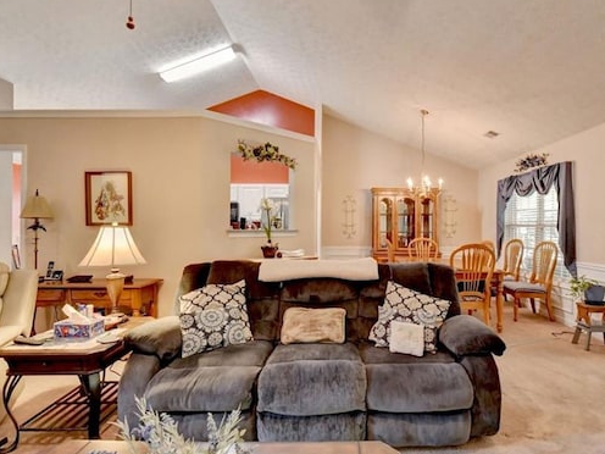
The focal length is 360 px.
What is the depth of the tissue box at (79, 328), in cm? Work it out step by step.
Edge pixels: (53, 330), (105, 329)
True size ~ 31.0 cm
Size in pixels = sqrt((105 - 53)**2 + (330 - 329)**2) = 52 px
Depth = focal length * true size / size in pixels = 360 * 31.0 / 52 = 214.6 cm
